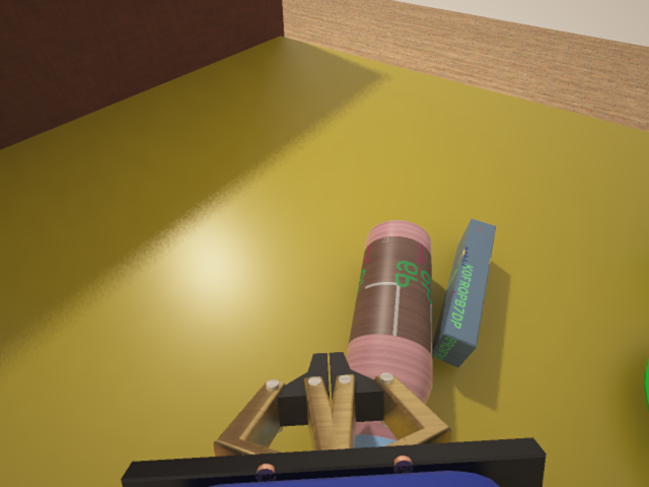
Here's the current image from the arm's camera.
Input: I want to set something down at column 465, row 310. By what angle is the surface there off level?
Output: 0 deg
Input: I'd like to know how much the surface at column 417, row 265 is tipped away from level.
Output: 25 deg
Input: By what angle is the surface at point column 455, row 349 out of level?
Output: 90 deg
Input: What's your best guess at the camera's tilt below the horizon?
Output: 49 deg
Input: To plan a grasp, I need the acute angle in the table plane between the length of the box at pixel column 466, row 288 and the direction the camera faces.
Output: 24 deg
